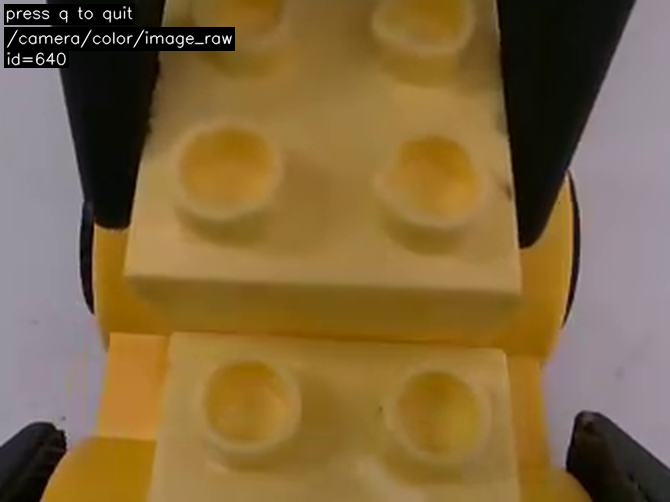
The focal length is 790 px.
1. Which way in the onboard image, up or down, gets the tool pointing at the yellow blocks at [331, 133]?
Camera frame says up.
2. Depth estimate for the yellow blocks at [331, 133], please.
7.1 centimetres.
